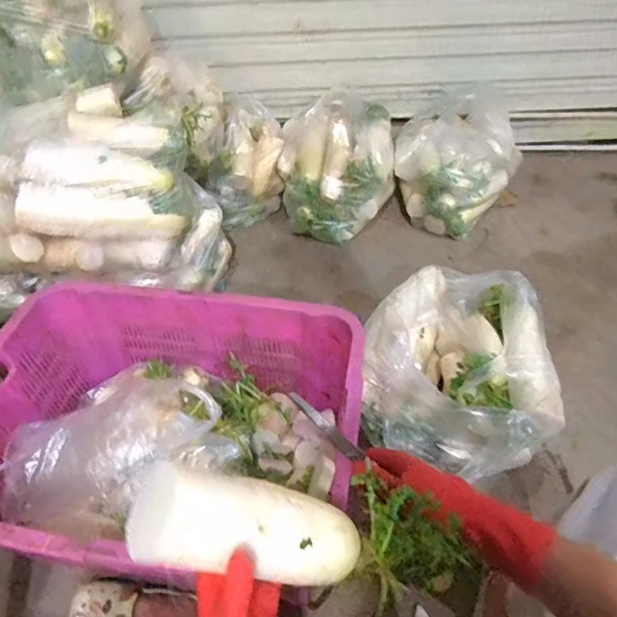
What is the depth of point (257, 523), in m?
0.343
